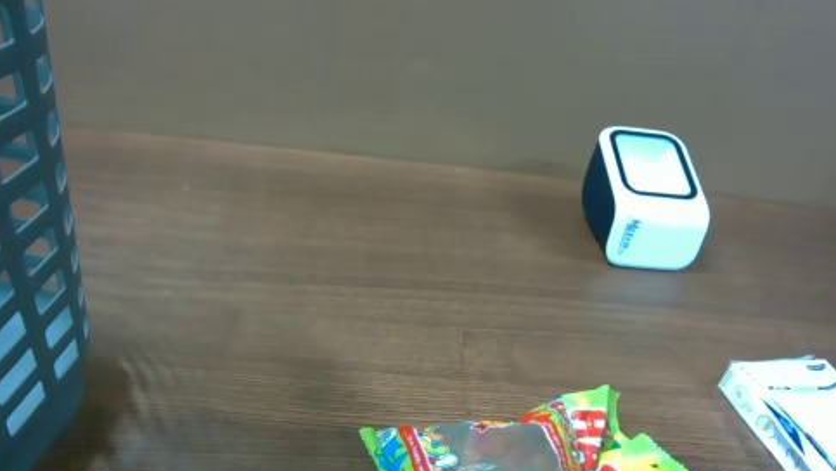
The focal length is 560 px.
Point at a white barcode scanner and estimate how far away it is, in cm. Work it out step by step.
Position in the image: (648, 213)
Opposite edges: (582, 193), (706, 202)
Size in pixels = √((706 - 582)² + (202 - 193)²) = 124 px
True size ≈ 11.2 cm
Distance = focal length · true size / size in pixels = 560 · 11.2 / 124 = 50.6 cm
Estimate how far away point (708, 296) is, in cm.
49.2
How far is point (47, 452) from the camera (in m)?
0.305
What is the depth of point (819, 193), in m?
0.657
